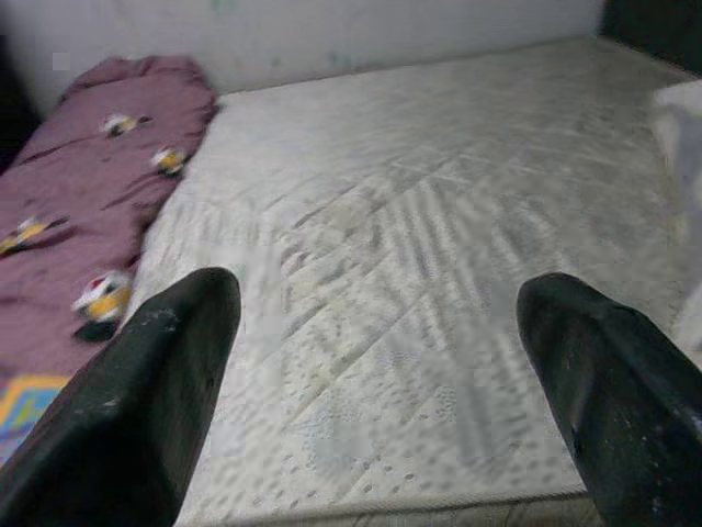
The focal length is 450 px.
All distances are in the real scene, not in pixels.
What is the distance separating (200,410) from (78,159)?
1.18m

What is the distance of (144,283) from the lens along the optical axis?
0.71 m

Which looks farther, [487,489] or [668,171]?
[668,171]

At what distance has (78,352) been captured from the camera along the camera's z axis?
58.2cm

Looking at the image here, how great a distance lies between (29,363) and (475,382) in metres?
0.55

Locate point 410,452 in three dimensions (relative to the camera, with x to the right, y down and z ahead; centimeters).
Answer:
(5.6, 18.5, 43.8)

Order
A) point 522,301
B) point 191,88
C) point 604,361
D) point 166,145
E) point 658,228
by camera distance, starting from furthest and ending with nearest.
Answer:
point 191,88 > point 166,145 > point 658,228 > point 522,301 > point 604,361

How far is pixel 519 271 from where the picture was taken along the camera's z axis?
613 millimetres

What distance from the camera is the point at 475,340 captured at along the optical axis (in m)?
0.53

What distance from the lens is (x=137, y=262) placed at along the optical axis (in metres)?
0.75

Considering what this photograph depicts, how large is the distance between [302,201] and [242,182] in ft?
0.54

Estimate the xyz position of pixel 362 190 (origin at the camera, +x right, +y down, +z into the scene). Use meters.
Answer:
(0.017, -0.137, 0.834)

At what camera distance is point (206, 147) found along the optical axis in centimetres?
108.5

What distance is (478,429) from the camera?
0.45 m

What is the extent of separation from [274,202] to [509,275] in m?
0.45

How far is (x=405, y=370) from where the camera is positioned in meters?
0.51

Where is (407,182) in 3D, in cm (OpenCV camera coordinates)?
(10.0, -15.1, 83.3)

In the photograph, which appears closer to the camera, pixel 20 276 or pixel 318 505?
pixel 318 505

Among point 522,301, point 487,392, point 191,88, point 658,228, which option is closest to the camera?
point 522,301

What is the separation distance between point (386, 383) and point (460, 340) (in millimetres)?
104

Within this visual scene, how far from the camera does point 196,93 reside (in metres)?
1.24

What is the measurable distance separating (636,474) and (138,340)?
0.07 meters

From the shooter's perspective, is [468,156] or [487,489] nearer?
[487,489]
